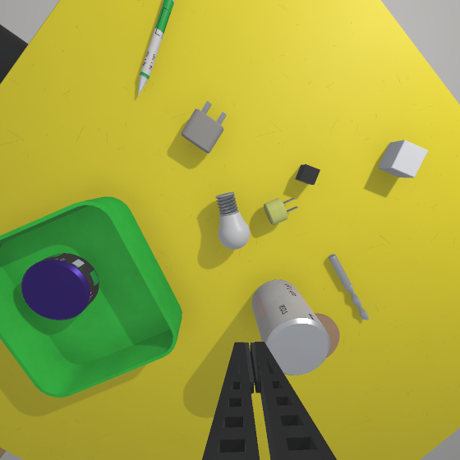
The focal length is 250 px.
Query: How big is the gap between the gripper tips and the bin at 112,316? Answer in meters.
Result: approximately 0.331 m
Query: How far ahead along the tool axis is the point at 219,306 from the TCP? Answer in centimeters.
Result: approximately 25.2 cm
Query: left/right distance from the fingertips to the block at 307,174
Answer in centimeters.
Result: right 9.8 cm
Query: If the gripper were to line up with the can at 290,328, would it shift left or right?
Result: right
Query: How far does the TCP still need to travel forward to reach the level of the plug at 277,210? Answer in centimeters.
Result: approximately 23.3 cm
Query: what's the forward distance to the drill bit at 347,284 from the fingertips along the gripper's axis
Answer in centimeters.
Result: approximately 24.9 cm
